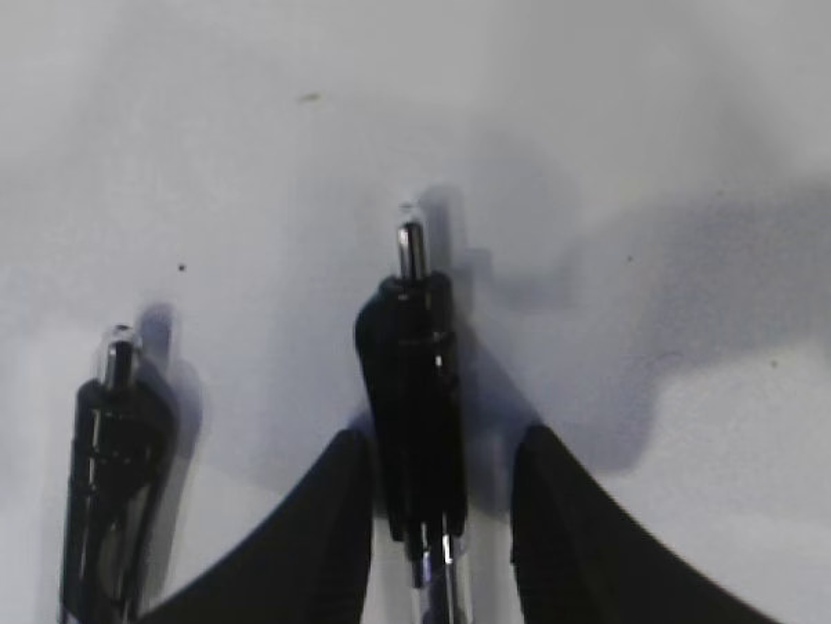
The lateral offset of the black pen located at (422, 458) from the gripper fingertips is 0.3 centimetres left.
